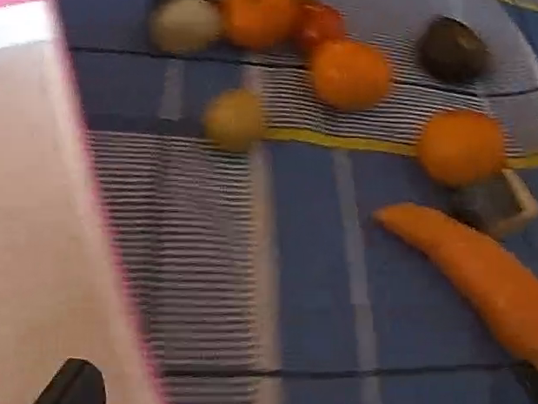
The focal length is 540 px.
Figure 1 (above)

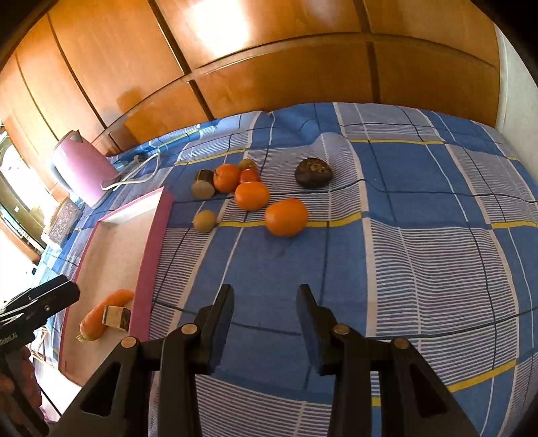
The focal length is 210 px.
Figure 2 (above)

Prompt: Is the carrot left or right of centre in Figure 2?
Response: left

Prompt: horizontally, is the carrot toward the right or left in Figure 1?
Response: right

